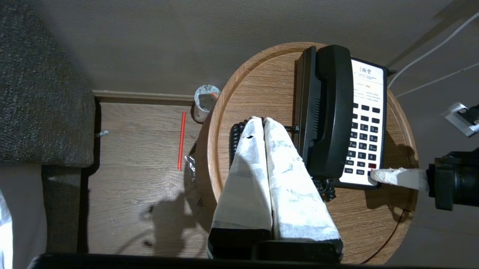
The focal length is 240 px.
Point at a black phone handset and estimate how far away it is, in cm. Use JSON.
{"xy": [325, 87], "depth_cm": 35.8}
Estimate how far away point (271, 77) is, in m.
0.421
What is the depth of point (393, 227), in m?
0.425
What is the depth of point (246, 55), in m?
0.646
